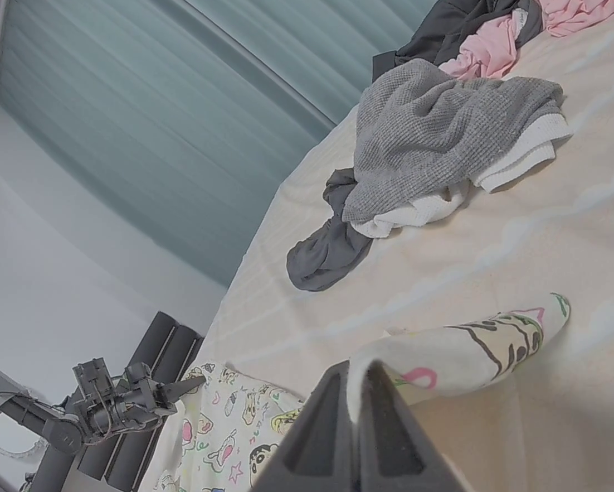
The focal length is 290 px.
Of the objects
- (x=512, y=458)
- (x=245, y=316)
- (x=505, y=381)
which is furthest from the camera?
(x=245, y=316)

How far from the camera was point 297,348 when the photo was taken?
323mm

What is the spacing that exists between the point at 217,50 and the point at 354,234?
1388 millimetres

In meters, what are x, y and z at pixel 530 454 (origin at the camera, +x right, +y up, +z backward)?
(0.092, -0.095, -0.089)

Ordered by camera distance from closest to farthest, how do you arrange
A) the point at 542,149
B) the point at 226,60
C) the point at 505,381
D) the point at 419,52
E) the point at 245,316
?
the point at 505,381
the point at 542,149
the point at 419,52
the point at 245,316
the point at 226,60

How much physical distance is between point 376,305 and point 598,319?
0.175m

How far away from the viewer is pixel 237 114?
1.432 metres

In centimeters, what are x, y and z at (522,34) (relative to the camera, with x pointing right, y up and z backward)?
(27.7, 27.3, -25.1)

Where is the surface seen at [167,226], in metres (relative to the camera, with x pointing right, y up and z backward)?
(-1.044, 0.130, -2.082)

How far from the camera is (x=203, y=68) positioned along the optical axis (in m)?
1.288

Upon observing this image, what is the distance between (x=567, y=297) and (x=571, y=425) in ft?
0.200

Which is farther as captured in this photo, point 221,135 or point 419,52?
point 221,135

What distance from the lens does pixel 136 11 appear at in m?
1.108

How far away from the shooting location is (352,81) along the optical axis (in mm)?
1194

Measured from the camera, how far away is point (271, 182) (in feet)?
5.519

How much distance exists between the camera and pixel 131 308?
1945 mm

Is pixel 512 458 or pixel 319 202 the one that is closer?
pixel 512 458

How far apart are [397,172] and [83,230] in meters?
2.394

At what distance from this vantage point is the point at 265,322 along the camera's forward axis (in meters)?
0.458

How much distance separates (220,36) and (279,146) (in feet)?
2.094

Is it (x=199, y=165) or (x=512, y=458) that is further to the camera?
(x=199, y=165)

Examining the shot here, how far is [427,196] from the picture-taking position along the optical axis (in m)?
0.217

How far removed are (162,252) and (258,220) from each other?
92.5 cm
